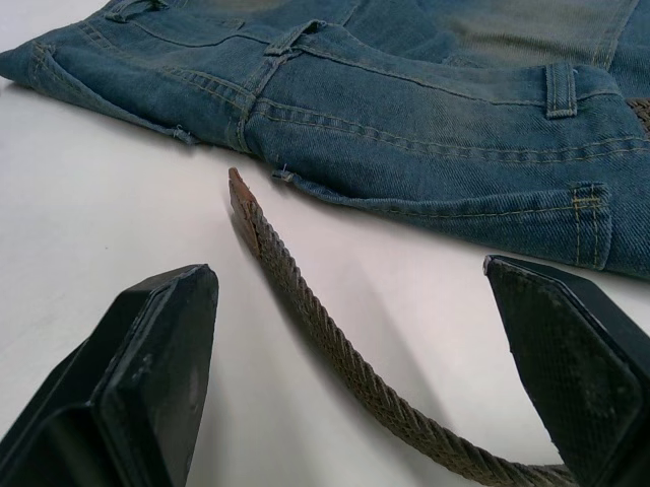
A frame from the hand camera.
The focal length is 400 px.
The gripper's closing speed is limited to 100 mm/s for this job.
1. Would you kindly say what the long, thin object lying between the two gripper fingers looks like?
It looks like a brown braided belt or strap with a tapered end.
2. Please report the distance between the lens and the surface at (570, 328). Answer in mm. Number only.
67
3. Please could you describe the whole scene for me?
A pair of blue jeans lies across the top of a white surface. A brown braided strip, which looks like a belt, curves across the surface in front of them. Two black gripper fingers are visible at the lower left and right.
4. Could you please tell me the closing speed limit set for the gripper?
The closing speed limit is 100 mm/s.
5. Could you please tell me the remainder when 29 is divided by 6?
The remainder is 5.
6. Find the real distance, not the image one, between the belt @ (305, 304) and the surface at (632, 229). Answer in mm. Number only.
131
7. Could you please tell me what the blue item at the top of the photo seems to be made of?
It seems to be made of denim.
